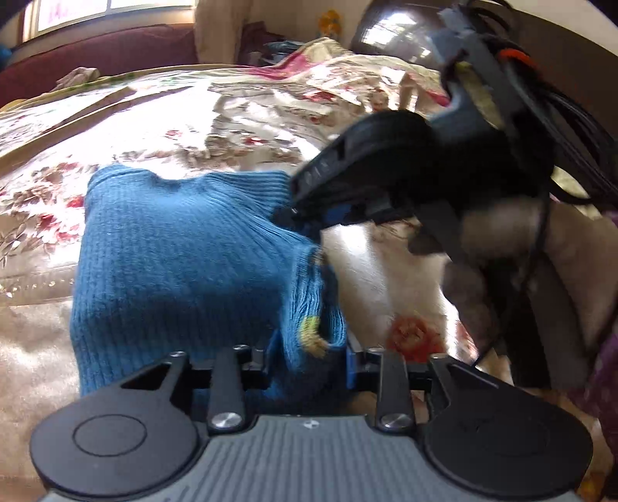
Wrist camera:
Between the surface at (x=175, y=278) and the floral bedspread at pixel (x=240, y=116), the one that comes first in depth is the surface at (x=175, y=278).
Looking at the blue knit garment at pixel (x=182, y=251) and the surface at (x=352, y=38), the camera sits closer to the blue knit garment at pixel (x=182, y=251).
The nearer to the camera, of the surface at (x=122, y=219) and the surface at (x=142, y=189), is the surface at (x=122, y=219).
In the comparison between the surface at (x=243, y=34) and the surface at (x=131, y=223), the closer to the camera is the surface at (x=131, y=223).
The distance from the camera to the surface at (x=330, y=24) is 1.263 metres.
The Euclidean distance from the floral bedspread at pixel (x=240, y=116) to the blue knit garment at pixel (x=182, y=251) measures 0.417 metres.
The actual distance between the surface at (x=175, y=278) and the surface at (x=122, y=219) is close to 0.072 metres.
